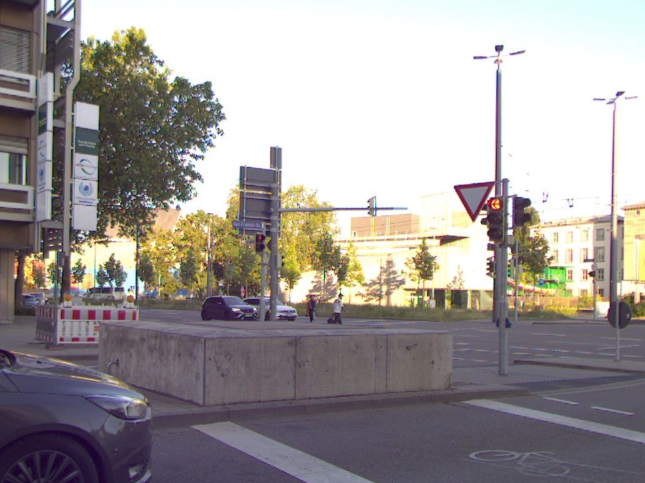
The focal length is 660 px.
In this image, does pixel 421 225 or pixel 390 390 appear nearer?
pixel 390 390

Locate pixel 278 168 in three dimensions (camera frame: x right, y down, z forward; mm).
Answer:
(-1950, -3006, 28607)

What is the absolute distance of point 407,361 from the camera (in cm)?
894

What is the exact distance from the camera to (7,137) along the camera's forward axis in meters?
24.1

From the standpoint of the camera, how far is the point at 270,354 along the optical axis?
7654mm

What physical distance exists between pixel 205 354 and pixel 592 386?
6752 millimetres

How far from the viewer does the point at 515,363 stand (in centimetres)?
1453

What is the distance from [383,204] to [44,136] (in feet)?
52.6

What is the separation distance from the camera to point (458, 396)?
906cm

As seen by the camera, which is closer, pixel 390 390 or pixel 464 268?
pixel 390 390

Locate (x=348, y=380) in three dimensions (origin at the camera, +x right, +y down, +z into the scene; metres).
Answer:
(0.32, 1.70, 8.40)

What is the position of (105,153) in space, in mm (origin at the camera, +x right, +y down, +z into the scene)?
(-14278, -5604, 42107)

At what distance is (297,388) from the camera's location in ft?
25.6

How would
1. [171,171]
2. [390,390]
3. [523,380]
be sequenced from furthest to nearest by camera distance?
1. [171,171]
2. [523,380]
3. [390,390]

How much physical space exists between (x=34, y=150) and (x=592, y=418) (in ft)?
69.9

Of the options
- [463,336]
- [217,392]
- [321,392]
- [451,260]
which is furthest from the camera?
[451,260]

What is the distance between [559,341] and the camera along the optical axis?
22234 millimetres

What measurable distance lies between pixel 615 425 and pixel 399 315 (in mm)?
33294

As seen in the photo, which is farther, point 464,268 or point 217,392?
point 464,268

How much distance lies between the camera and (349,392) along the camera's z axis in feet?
27.1

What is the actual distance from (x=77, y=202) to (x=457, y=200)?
59.4ft

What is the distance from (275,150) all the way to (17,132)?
10.5 m

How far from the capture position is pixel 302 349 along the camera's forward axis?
792 cm
